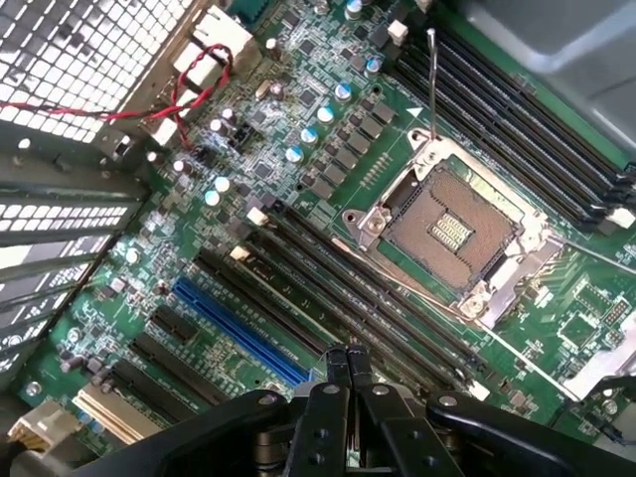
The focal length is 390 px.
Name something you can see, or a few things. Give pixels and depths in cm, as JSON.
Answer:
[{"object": "open processor socket", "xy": [452, 230], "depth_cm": 21.2}]

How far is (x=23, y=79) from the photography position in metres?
0.121

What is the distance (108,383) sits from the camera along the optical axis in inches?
8.48

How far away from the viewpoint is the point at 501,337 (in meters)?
0.217

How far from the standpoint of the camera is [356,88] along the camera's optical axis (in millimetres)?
208

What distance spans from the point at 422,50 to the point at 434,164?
6.0 centimetres

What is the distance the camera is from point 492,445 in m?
0.089

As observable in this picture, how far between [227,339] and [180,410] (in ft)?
0.161

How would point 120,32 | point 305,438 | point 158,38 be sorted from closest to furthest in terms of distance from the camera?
point 305,438 → point 120,32 → point 158,38

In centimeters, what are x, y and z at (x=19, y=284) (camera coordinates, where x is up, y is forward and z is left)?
(-1.8, 16.9, 13.0)

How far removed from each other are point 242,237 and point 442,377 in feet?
0.433

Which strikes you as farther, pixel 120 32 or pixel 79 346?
pixel 79 346

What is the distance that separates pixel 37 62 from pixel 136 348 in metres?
0.147

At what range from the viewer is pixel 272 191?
0.703ft

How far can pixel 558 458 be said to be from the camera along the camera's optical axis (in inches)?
3.05

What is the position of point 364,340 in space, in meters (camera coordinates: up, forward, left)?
(-0.054, 0.215, -0.026)

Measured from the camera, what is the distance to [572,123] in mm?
206

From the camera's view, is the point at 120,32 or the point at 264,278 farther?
the point at 264,278
